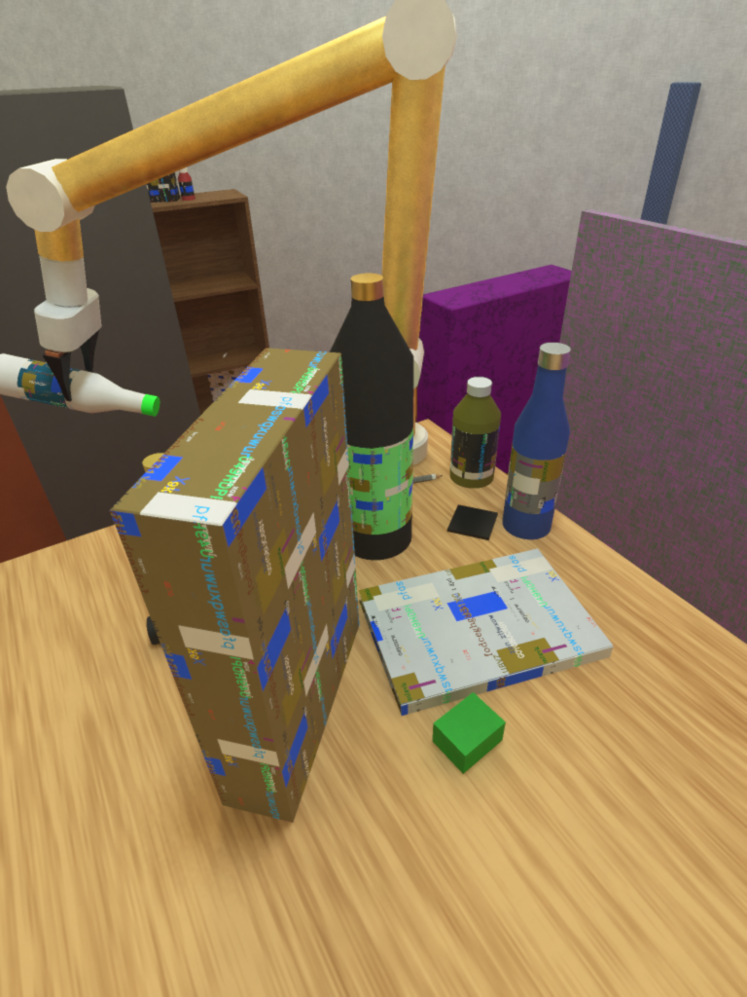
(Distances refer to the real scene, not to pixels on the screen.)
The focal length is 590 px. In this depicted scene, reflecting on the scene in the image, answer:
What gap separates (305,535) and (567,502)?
2.878 feet

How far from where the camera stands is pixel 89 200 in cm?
69.5

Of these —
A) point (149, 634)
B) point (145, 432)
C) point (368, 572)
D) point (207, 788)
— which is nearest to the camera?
point (207, 788)

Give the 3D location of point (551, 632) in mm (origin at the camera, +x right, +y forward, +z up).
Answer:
(175, 574, -131)

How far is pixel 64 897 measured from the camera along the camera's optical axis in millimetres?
418

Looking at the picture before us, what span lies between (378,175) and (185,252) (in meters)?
0.974

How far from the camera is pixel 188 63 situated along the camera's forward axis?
105.81 inches

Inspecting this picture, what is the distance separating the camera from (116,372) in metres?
1.625

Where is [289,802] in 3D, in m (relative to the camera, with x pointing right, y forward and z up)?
(-0.063, 0.437, -0.227)

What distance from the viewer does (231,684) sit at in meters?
0.356

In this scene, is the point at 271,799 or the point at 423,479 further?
the point at 423,479

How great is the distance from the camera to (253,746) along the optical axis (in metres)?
0.396

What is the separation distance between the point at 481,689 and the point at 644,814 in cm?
15.5

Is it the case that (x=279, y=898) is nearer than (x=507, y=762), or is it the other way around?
(x=279, y=898)

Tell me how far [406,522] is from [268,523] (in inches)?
14.13

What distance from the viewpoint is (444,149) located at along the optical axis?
8.273ft

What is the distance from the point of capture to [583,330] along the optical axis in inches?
38.92
